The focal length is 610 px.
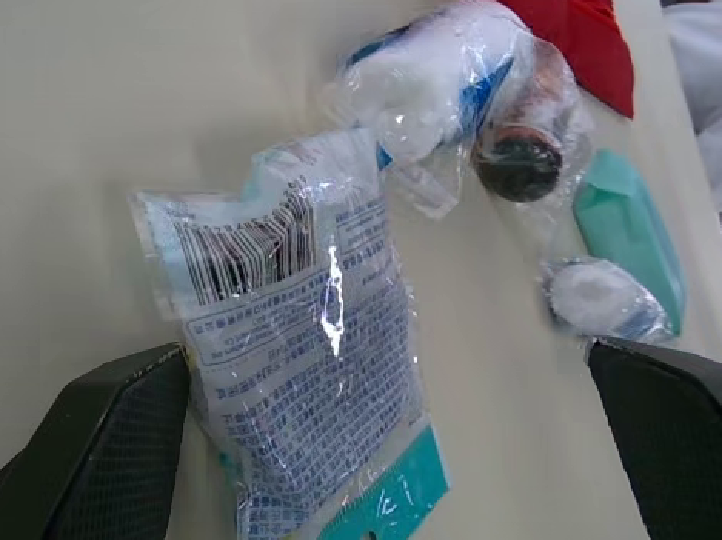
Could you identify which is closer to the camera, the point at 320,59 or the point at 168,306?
the point at 168,306

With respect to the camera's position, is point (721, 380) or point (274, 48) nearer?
point (721, 380)

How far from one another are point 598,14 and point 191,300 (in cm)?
35.0

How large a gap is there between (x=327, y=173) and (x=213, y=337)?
0.137ft

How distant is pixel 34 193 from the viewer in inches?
3.73

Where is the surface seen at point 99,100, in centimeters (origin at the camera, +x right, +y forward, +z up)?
(-4.7, 10.8, 3.0)

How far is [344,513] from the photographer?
11.5cm

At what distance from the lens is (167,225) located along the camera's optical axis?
0.288ft

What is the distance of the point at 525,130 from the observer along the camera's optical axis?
0.696ft

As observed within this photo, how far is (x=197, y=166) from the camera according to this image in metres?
0.124

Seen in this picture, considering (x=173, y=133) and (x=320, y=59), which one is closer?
(x=173, y=133)

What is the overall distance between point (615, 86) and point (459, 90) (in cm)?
29.4

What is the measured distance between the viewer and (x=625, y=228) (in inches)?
11.57

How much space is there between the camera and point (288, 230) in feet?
0.343

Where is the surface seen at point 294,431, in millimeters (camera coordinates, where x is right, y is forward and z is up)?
(-11, 101, -27)

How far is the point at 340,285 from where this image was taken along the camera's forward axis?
0.115 meters

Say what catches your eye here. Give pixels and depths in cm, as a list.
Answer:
- flat packet (290, 393): 10.2 cm

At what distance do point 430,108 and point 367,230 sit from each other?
4.7 cm
